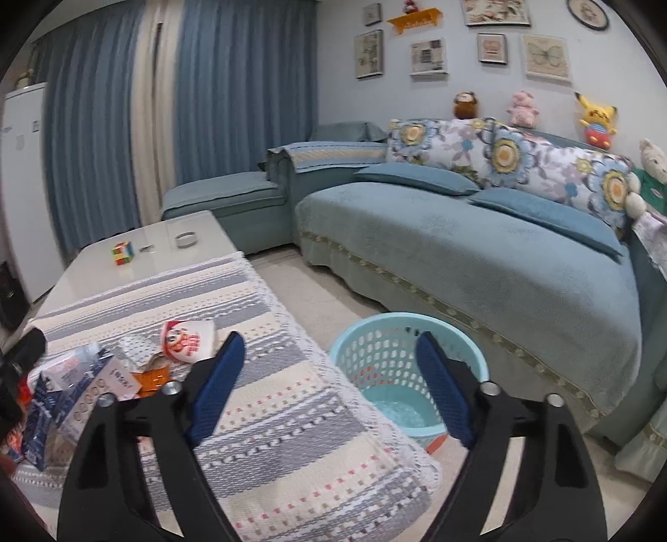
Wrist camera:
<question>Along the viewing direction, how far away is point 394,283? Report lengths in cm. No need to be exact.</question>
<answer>~90 cm</answer>
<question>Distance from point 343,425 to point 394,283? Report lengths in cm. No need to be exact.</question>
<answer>~71 cm</answer>
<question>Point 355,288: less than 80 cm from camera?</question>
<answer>nope</answer>
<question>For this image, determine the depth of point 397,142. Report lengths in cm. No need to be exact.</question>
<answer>~136 cm</answer>
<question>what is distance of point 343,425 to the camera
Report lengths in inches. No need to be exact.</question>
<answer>~9 in</answer>
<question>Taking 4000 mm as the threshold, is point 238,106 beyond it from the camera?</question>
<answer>nope</answer>
